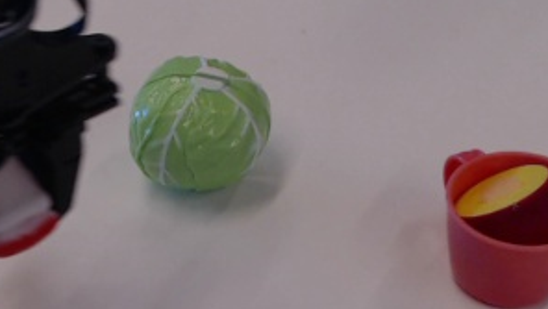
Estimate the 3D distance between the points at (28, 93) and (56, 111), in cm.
2.4
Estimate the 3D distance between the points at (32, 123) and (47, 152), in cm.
1.5
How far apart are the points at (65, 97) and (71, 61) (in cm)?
1.3
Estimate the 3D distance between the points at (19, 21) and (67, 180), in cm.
9.1
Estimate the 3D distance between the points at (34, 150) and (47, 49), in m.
0.043
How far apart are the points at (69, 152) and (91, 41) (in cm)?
4.0
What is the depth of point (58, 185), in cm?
42.0
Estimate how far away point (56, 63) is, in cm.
39.2
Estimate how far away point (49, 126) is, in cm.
40.0
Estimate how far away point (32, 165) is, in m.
0.435
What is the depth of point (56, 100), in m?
0.397
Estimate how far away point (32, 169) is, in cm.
43.7
